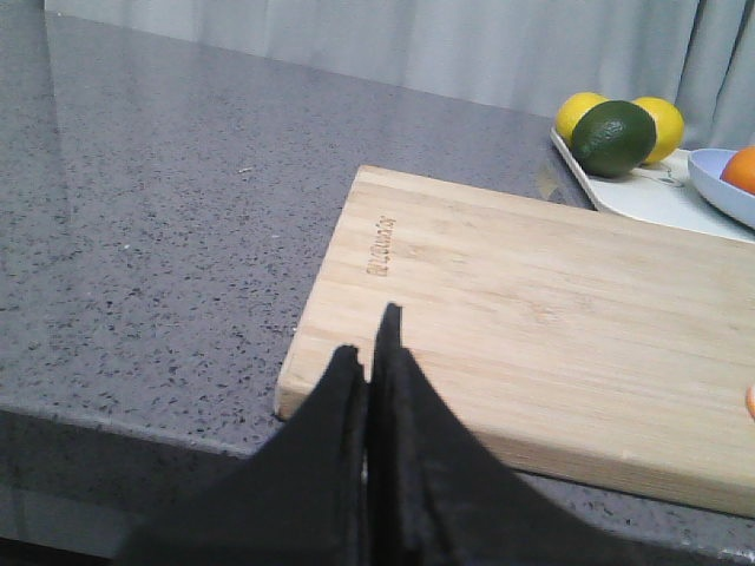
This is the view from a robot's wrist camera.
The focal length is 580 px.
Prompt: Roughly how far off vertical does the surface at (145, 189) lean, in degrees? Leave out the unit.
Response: 90

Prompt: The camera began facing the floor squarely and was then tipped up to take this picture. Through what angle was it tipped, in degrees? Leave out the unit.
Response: 60

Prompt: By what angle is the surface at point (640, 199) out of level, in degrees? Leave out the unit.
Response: 1

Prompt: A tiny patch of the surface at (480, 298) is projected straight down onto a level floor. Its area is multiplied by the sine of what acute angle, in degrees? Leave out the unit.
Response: 89

